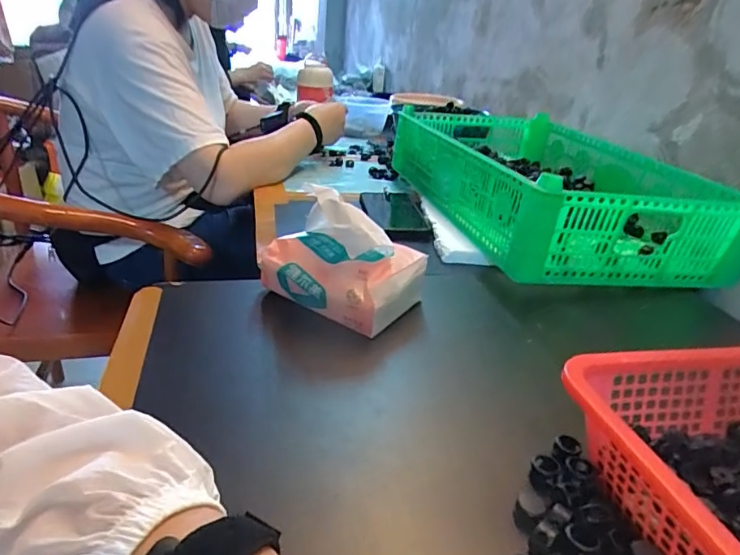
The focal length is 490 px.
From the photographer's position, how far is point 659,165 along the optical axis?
695 millimetres

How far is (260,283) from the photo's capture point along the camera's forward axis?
499 millimetres

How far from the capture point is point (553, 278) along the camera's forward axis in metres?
0.540

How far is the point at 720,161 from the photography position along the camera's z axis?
2.194ft

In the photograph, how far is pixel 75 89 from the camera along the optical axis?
73.6cm

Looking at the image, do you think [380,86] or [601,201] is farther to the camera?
[380,86]

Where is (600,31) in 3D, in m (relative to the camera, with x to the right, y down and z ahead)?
(0.399, -0.430, 0.892)

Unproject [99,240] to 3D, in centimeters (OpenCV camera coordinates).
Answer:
(-50.2, -6.8, 88.2)

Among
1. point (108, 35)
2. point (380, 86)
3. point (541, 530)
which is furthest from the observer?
point (380, 86)

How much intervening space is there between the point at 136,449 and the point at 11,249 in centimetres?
101.5

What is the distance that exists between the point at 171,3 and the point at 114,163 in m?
0.271

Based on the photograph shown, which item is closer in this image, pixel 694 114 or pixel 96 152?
pixel 694 114

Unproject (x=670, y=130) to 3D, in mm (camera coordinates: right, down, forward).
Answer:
(430, -212, 743)

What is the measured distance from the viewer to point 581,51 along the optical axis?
3.176 ft

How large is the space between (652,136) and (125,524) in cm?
85.1

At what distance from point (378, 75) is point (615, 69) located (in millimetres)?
1282

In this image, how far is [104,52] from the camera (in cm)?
68.8

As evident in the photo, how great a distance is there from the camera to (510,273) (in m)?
0.534

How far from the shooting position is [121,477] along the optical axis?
0.684 feet

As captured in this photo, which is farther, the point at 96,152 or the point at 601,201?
the point at 96,152

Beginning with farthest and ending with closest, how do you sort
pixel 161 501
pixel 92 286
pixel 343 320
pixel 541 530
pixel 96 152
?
pixel 92 286, pixel 96 152, pixel 343 320, pixel 541 530, pixel 161 501

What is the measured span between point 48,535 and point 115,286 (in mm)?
849

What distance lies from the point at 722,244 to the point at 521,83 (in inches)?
25.97
